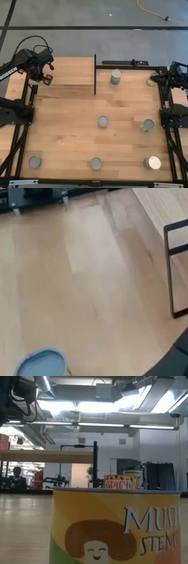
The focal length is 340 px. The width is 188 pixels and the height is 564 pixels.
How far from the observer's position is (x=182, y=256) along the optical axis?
2.011ft

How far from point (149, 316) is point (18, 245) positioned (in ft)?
1.072

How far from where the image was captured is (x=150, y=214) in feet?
1.574

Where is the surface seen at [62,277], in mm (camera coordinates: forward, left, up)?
(643, 52, 8)

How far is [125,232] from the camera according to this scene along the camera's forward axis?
2.277ft

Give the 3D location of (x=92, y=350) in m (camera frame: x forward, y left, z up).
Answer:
(0.525, -0.002, -0.100)

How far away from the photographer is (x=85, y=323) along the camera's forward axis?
0.562 meters

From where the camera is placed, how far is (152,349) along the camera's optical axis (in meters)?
0.502

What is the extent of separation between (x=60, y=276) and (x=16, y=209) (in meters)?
0.239

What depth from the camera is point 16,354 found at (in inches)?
21.84

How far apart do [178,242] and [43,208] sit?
450 millimetres

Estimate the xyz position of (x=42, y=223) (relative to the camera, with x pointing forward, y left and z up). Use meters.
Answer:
(0.769, 0.104, 0.127)

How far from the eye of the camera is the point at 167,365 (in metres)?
0.064

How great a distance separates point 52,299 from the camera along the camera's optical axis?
613 millimetres

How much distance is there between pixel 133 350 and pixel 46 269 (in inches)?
9.68

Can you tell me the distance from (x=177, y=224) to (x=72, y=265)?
0.957 ft

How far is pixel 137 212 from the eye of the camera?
730 mm
